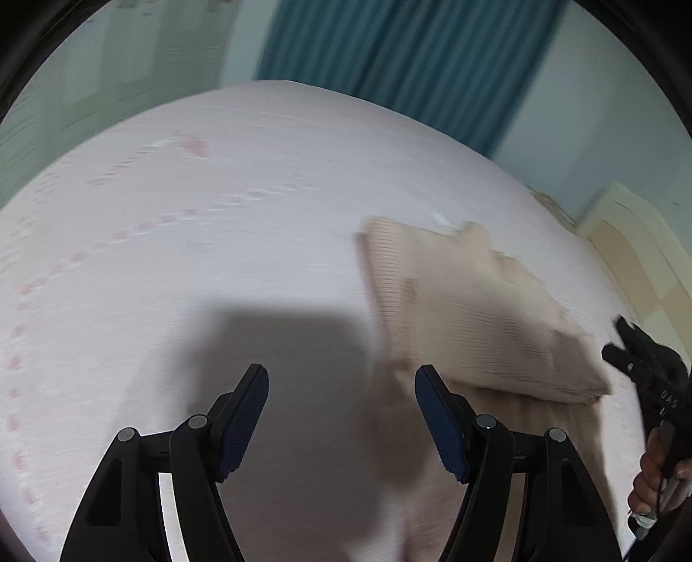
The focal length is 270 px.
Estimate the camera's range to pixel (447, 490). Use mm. The camera is 132 millimetres from pixel (447, 490).
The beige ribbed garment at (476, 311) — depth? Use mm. I'd say 228 millimetres.
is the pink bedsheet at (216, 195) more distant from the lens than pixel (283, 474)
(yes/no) yes
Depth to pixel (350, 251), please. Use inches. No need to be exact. Approximately 10 inches.
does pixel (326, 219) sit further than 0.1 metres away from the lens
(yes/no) yes
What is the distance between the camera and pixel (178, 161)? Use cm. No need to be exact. I'd say 27 centimetres.
